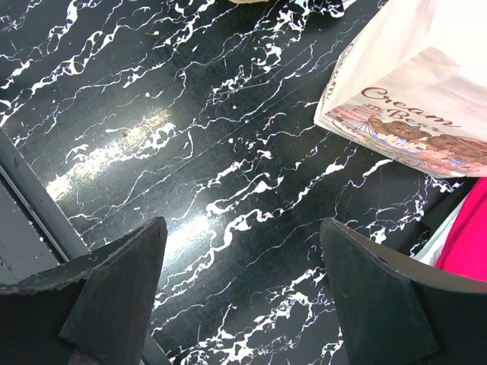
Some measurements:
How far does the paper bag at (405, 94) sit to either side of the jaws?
Around 131 millimeters right.
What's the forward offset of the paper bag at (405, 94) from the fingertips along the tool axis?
129 millimeters from the fingertips.
